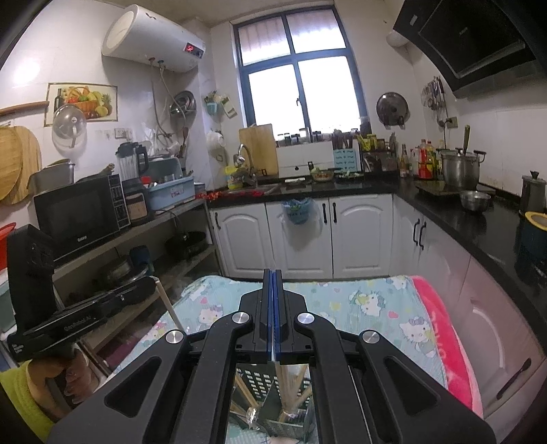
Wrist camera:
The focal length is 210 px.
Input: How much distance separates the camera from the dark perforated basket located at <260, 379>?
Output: 9.9 inches.
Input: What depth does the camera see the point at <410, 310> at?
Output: 16.2 inches.
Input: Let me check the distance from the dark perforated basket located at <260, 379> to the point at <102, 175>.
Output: 37.0 inches.
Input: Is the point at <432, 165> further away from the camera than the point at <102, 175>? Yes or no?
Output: Yes.
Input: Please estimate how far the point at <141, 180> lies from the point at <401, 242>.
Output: 58.5 inches.
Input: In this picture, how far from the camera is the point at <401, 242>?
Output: 40.4 inches.
